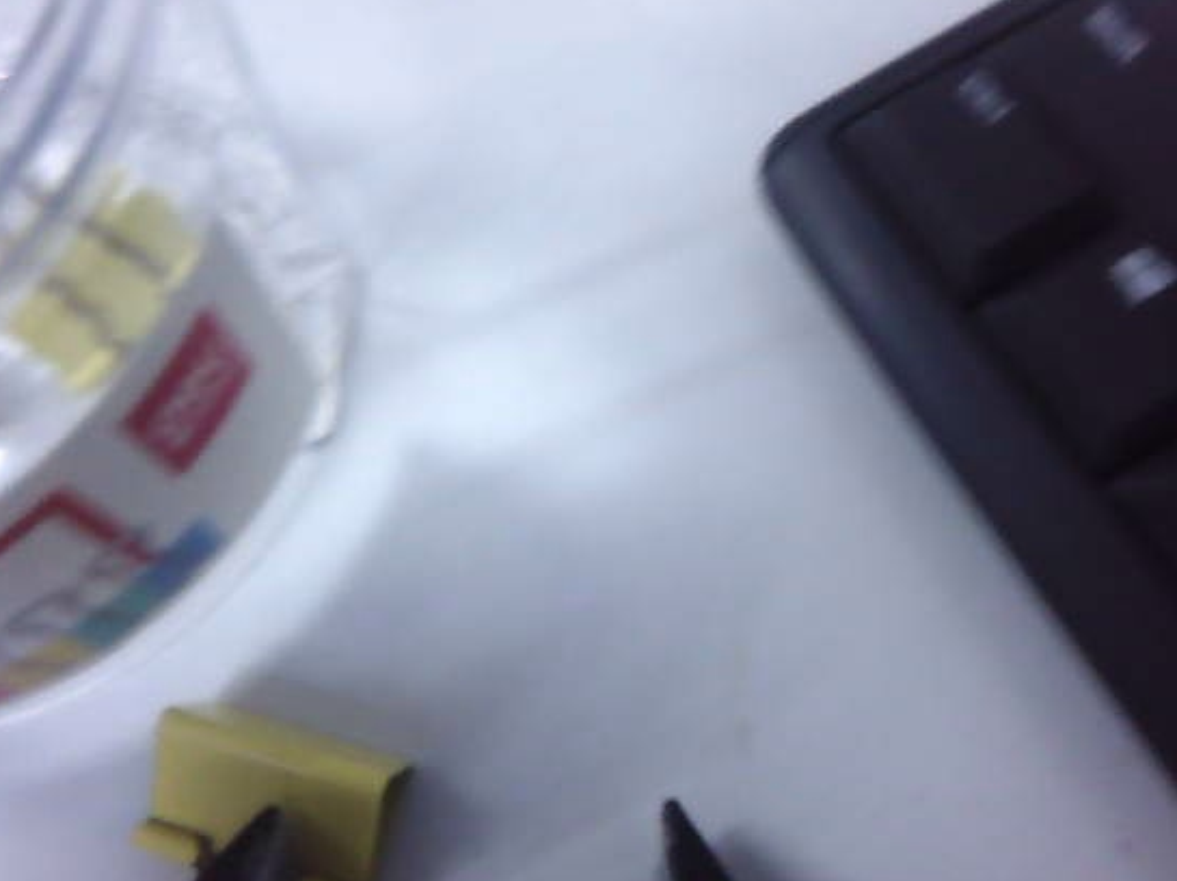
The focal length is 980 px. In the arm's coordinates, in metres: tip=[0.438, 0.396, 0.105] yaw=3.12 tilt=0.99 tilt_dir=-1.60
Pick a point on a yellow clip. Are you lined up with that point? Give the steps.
Yellow clip: pixel (232, 763)
Spot straight below the gripper: (493, 827)
Gap right in the picture ≈ -0.027 m
Gap up in the picture ≈ 0.005 m
Picture right, in the arm's axes = (cos(yaw), sin(yaw)) = (cos(3.12), sin(3.12)) = (-1.000, 0.022)
Picture up, in the arm's axes = (-sin(yaw), cos(yaw)) = (-0.022, -1.000)
Move = gap right × picture right + gap up × picture up = -0.027 × (-1.000, 0.022) + 0.005 × (-0.022, -1.000) = (0.027, -0.006) m
Target = tip + move = (0.438, 0.396) + (0.027, -0.006) = (0.465, 0.390) m
Distance to move = √(0.027² + (-0.006)²) = 0.028 m
Lined up (within 0.02 m)? 0.028 ≥ 0.02, so no
